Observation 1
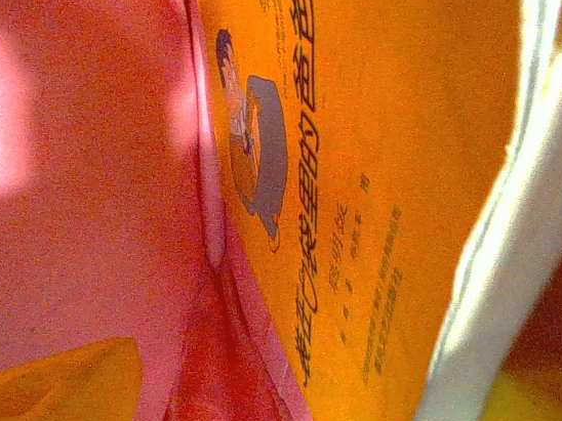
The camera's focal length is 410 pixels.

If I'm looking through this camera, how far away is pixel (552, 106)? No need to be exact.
I'd estimate 5 centimeters.
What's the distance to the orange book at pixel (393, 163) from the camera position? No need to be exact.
About 7 centimeters from the camera.
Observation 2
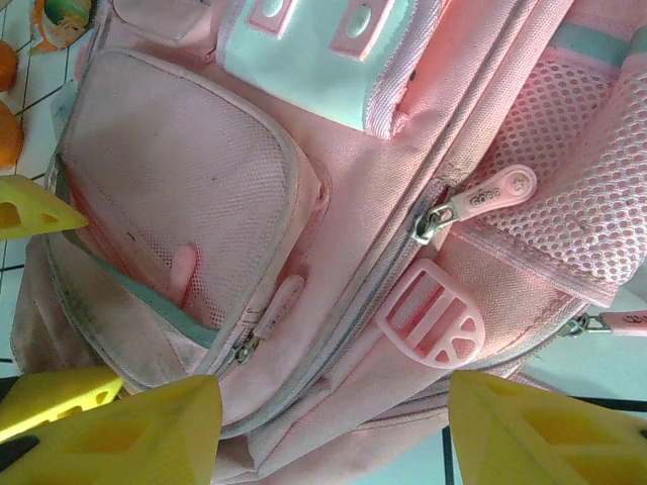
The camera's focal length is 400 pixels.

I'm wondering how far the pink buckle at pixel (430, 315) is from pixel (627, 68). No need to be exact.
Straight line: 10 centimeters.
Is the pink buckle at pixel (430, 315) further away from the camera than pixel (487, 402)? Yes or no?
yes
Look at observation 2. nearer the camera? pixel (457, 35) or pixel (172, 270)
Pixel (457, 35) is in front.
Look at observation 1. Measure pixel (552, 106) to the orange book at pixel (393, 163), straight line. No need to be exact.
That's roughly 3 centimeters.
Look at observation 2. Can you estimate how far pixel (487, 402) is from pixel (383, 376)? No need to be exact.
About 9 centimeters apart.
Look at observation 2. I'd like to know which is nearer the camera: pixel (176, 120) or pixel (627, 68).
Pixel (627, 68) is in front.
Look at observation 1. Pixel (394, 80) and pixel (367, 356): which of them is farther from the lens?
Pixel (367, 356) is farther.
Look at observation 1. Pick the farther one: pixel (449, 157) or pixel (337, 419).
Pixel (337, 419) is the more distant one.
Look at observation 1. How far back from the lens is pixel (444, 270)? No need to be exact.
The depth is 7 centimeters.
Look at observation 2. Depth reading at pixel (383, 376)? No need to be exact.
It's roughly 16 centimeters from the lens.
